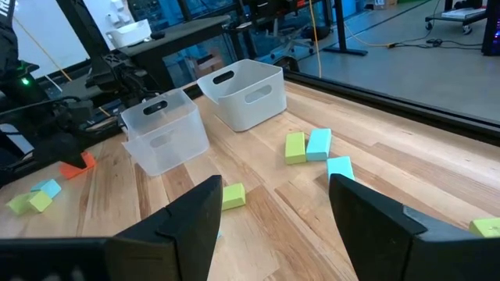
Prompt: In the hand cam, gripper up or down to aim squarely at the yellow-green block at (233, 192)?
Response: down

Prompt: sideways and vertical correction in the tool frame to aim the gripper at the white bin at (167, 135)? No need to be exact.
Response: left: 0.16 metres and down: 0.08 metres

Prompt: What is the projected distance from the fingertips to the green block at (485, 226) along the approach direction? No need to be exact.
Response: 0.09 metres

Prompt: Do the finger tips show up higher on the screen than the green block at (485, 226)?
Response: yes

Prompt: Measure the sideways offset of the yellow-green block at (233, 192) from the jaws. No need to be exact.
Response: left: 0.04 metres

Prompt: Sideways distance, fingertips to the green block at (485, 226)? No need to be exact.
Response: right: 0.20 metres

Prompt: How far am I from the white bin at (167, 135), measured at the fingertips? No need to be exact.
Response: 0.35 metres

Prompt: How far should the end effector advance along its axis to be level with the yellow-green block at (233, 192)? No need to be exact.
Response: 0.20 metres

